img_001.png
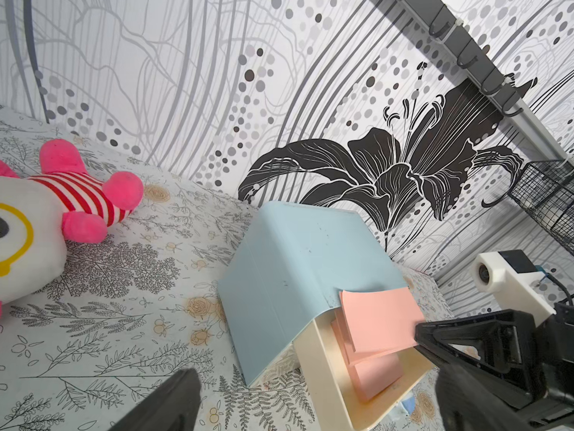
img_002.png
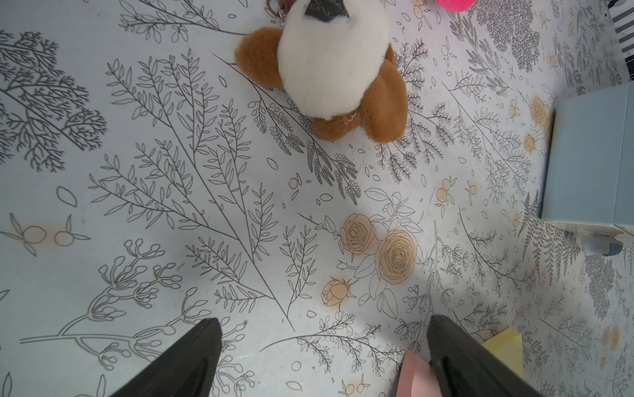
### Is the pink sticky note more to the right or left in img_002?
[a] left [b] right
b

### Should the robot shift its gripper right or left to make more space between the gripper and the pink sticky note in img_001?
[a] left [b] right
a

